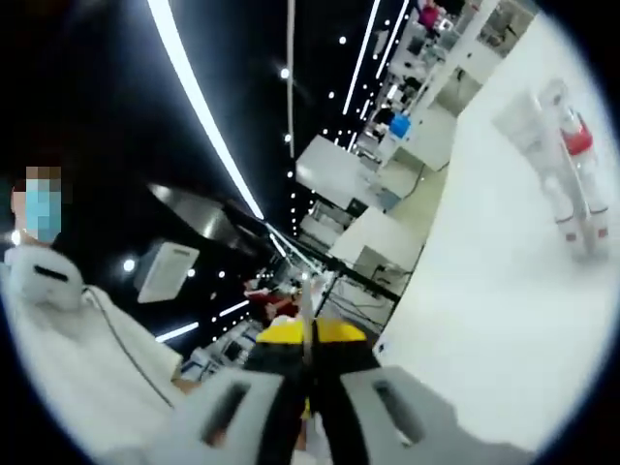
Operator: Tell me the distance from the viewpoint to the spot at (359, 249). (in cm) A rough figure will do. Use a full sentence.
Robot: The distance between the lens and the spot at (359, 249) is 191 centimeters.
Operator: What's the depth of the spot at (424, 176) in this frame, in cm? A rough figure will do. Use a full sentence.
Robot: Measured from the camera, the spot at (424, 176) is 307 centimeters away.
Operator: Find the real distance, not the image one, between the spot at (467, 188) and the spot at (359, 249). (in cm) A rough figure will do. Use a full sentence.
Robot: The actual distance between the spot at (467, 188) and the spot at (359, 249) is close to 154 centimeters.
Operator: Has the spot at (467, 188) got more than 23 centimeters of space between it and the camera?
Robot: Yes.
